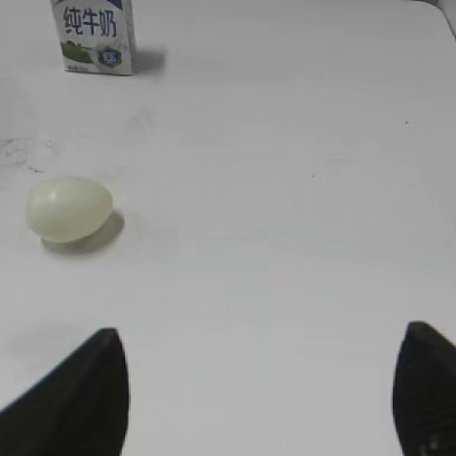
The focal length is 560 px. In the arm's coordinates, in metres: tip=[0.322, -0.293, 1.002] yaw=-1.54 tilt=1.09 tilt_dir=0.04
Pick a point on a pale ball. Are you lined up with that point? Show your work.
Pale ball: pixel (69, 209)
Where the gripper would land, going straight down: below the picture
Offset right in the picture: about -0.131 m
Offset up in the picture: about 0.210 m
Picture right, in the arm's axes = (cos(yaw), sin(yaw)) = (cos(-1.54), sin(-1.54)) = (0.031, -1.000)
Picture up, in the arm's axes = (-sin(yaw), cos(yaw)) = (1.000, 0.031)
Move = offset right * picture right + offset up * picture up = -0.131 * (0.031, -1.000) + 0.210 * (1.000, 0.031) = (0.206, 0.138) m
Goal = tip + move = (0.322, -0.293) + (0.206, 0.138) = (0.528, -0.155) m
Distance to move = sqrt(0.206^2 + 0.138^2) = 0.248 m
Lined up (within 0.02 m)? 0.248 >= 0.02, so no
